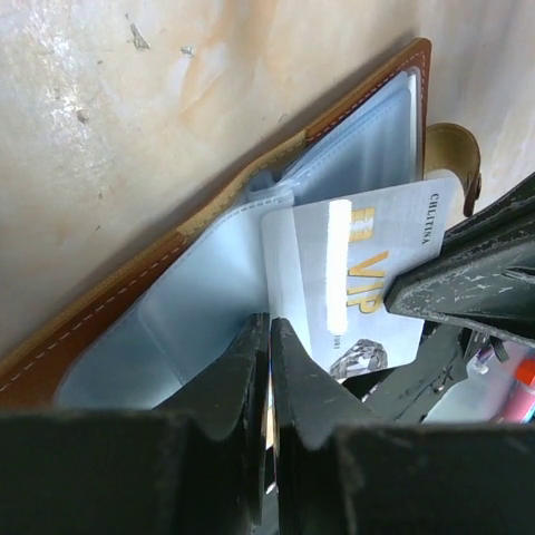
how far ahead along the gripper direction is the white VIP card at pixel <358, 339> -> About 0.9 centimetres.
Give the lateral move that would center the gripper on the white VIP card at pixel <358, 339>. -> Right: 3.2 centimetres.
